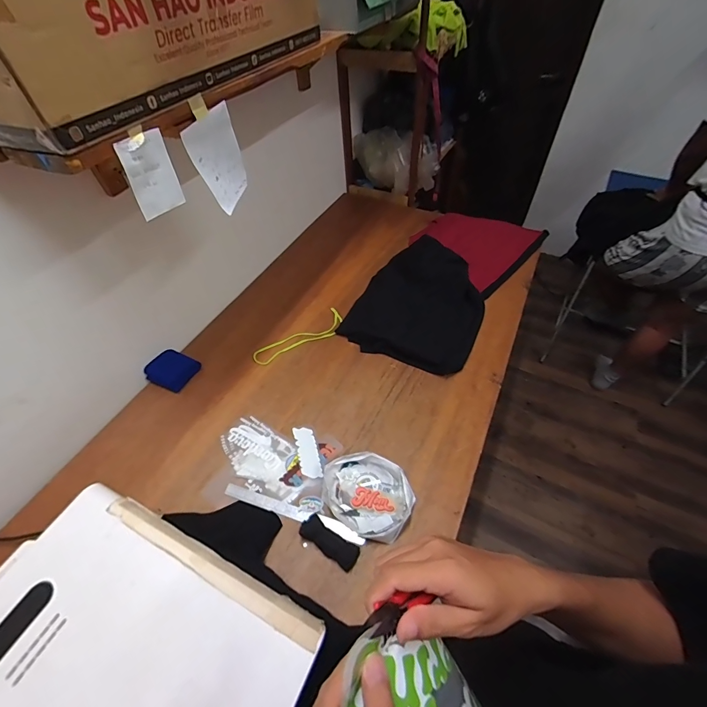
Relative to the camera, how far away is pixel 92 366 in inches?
35.58

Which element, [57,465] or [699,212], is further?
[699,212]

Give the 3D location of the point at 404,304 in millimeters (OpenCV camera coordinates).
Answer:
(163, -157, 1148)

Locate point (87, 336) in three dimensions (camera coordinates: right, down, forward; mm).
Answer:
(-652, -42, 878)

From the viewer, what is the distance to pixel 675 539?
147.8 cm

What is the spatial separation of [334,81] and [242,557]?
1597mm

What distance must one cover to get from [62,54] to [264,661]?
80.6 cm

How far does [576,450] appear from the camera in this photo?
1.704 m

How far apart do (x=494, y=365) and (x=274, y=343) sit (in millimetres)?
660

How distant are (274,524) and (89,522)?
33.5 cm

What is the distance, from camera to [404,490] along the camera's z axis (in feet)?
2.569

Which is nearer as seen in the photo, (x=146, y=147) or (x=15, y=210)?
(x=146, y=147)

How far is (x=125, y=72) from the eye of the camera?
0.454m

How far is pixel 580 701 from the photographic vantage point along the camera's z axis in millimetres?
331

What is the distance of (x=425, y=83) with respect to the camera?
129.6 centimetres

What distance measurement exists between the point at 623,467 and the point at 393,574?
6.125 feet

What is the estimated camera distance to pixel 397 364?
41.35 inches

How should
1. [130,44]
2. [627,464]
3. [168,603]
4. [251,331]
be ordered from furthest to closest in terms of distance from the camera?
[627,464], [251,331], [168,603], [130,44]

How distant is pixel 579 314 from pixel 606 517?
3.556 ft

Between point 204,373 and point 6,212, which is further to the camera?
point 204,373

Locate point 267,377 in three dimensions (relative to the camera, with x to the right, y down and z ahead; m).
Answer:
(-0.248, 0.068, 1.034)

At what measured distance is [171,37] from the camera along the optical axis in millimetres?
491

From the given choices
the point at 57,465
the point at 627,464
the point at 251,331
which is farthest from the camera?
the point at 627,464
